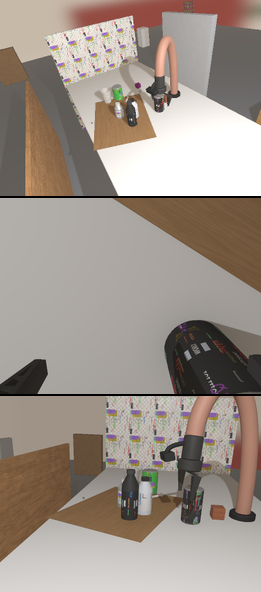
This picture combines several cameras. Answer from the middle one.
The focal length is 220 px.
Input: Left of the end effector or right of it, where's the can?
a. right b. left
Output: a. right
Input: The can: how far in front of the fingers, along the direction the hand points?
a. 2.9 cm b. 1.8 cm c. 0.7 cm d. 1.1 cm
Output: a. 2.9 cm
